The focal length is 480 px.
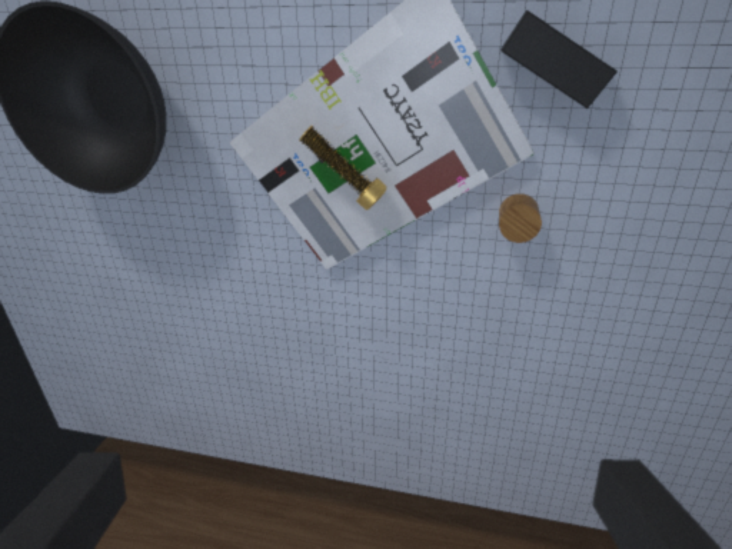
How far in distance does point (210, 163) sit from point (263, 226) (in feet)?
0.230

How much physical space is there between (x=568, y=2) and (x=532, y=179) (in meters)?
0.116

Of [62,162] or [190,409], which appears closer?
[62,162]

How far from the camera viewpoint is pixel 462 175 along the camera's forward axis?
0.363 metres

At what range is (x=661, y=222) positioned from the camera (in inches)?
14.02

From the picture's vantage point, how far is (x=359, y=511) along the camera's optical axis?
65.9cm

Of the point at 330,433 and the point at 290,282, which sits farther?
the point at 330,433

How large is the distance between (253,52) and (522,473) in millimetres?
482

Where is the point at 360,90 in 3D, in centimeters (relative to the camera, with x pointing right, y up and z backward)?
(-0.4, 13.4, -35.0)

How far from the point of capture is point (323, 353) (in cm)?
49.4

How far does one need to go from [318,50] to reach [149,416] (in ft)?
1.627

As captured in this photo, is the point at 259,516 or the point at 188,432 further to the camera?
the point at 259,516

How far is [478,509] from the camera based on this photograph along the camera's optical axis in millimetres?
657

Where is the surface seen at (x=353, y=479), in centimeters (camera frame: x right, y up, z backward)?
(-1.5, -24.9, -58.1)

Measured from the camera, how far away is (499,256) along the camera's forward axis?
398 millimetres

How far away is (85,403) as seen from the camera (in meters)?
0.630

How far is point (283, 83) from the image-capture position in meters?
0.369
